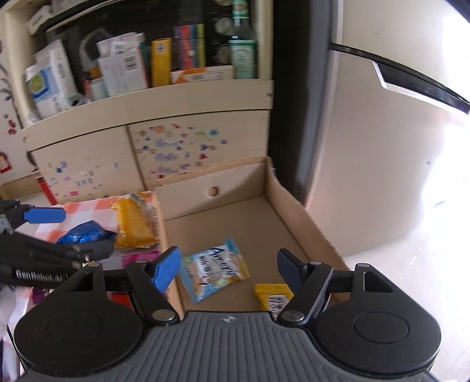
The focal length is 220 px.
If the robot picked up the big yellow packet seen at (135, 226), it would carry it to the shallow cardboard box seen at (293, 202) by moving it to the right in the frame.
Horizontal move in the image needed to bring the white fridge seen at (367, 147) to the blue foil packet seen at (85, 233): left.
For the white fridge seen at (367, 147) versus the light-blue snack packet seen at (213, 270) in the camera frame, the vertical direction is up.
